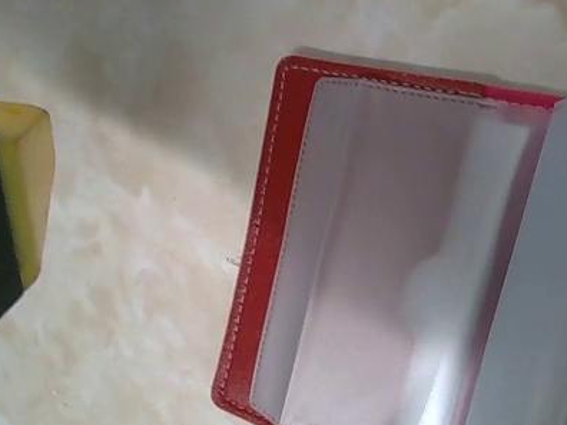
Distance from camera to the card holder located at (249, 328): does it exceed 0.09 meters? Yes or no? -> Yes.
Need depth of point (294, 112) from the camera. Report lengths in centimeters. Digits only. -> 16.2
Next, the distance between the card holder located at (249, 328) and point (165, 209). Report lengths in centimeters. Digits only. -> 5.0
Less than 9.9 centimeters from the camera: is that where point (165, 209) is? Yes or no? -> No.
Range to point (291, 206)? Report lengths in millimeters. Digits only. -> 164
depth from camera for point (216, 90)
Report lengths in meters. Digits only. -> 0.178
